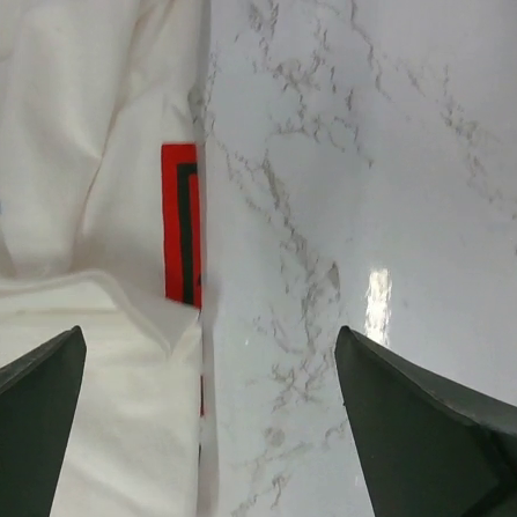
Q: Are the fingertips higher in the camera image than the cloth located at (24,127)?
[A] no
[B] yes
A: A
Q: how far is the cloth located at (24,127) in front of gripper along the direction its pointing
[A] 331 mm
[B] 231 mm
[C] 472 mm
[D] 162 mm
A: D
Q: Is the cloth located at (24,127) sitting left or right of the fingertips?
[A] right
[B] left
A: B
